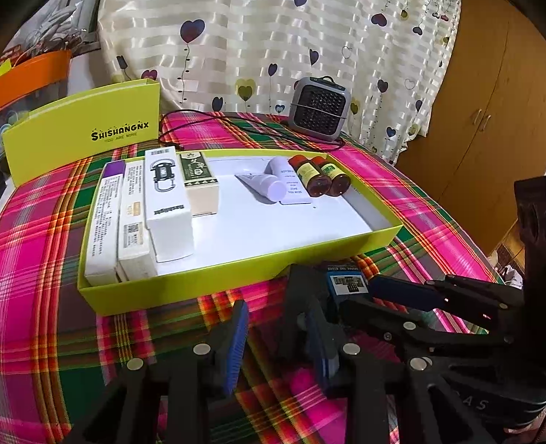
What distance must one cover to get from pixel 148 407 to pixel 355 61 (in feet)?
3.285

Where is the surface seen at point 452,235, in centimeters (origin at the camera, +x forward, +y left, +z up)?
(31.1, -32.2, -1.4)

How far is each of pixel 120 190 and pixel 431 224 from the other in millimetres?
423

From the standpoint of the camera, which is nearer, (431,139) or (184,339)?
(184,339)

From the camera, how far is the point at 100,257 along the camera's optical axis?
0.102 meters

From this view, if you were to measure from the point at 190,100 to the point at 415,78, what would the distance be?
0.922 m

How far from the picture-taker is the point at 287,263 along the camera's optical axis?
0.157 metres

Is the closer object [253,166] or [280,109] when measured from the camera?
[253,166]

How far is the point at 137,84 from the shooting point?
0.325m

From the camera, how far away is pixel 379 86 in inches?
32.81

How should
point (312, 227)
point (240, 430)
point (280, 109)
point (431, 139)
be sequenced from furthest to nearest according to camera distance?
point (431, 139), point (280, 109), point (312, 227), point (240, 430)

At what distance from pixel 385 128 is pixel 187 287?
3.644 ft

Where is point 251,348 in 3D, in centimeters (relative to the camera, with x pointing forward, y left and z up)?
(12.3, 1.3, -7.7)

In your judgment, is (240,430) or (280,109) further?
(280,109)

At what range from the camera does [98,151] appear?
0.847 feet

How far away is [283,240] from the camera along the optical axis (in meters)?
0.196

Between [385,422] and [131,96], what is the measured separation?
1.298 ft

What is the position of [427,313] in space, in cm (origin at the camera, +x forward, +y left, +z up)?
(17.0, -15.2, -8.6)

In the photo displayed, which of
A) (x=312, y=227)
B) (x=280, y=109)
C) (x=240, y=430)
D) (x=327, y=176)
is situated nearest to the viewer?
(x=240, y=430)

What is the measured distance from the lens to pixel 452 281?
0.426 feet

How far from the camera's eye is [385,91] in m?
0.841

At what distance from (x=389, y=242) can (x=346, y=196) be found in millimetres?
86

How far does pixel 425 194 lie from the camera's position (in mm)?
414
